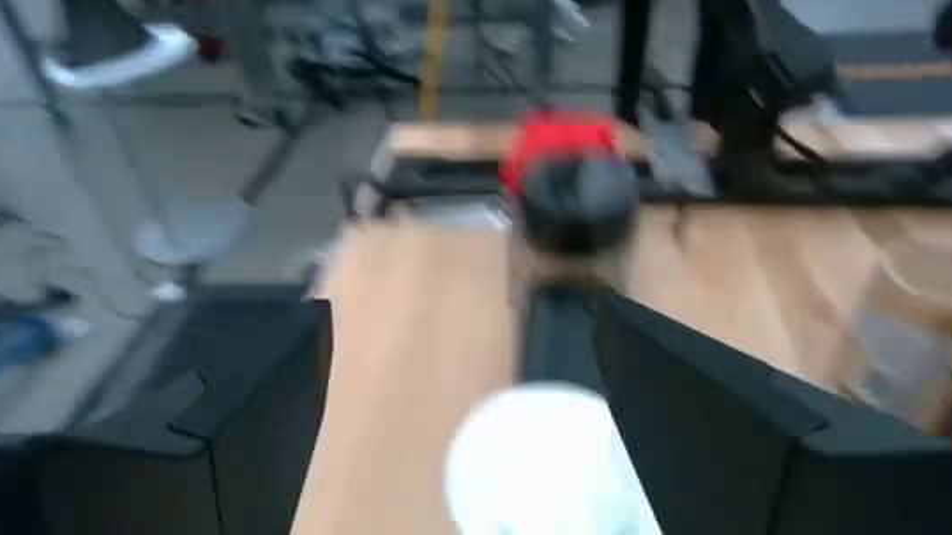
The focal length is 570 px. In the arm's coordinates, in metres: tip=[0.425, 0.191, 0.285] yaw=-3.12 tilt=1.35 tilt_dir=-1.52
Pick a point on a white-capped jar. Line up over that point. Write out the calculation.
White-capped jar: at (537, 456)
Going straight down, the gripper lands at: (485, 433)
Offset right in the image ~ 0.011 m
Offset up in the image ~ -0.006 m
Image right, in the arm's axes = (cos(yaw), sin(yaw)) = (cos(-3.12), sin(-3.12)) = (-1.000, -0.022)
Image up, in the arm's axes = (-sin(yaw), cos(yaw)) = (0.022, -1.000)
Move = offset right * image right + offset up * image up = 0.011 * (-1.000, -0.022) + (-0.006) * (0.022, -1.000) = (-0.011, 0.006) m
New position = tip + move = (0.425, 0.191) + (-0.011, 0.006) = (0.414, 0.197) m
Distance to move = sqrt((-0.011)**2 + 0.006**2) = 0.013 m
Lined up already (within 0.02 m)? 0.013 < 0.02, so yes
